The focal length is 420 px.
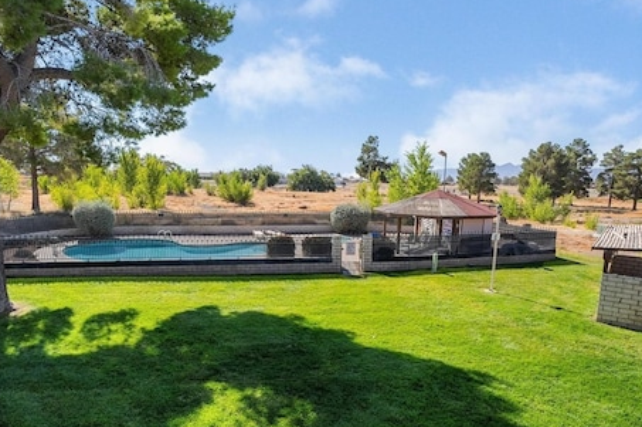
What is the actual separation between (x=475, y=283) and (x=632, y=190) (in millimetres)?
66885

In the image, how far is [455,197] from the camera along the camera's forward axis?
20.6 metres

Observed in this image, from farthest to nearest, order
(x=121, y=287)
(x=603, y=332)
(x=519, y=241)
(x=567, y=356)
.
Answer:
(x=519, y=241) > (x=121, y=287) > (x=603, y=332) > (x=567, y=356)

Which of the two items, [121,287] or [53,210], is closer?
[121,287]

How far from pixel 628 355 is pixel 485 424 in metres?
5.36

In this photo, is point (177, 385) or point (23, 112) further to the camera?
point (23, 112)

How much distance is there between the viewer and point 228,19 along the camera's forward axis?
11155 mm

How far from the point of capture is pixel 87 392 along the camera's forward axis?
21.6 feet

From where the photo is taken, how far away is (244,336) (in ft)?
30.2

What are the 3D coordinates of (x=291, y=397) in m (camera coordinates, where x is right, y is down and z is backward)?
(-0.47, 2.95, -6.58)

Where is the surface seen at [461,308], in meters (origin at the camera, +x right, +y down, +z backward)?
(4.05, 2.75, -11.84)

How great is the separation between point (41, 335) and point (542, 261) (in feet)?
65.0

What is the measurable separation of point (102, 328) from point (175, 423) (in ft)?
15.4

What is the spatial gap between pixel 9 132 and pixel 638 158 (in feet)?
264

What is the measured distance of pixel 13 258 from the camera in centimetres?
1469

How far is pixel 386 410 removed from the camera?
6219mm

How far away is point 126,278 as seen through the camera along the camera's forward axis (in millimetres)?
14160

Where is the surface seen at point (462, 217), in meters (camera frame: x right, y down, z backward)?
(6.28, 0.23, -18.47)

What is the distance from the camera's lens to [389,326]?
1011 centimetres

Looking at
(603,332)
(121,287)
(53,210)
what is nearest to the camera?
(603,332)

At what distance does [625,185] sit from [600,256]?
55019mm

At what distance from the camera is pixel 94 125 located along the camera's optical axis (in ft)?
34.7
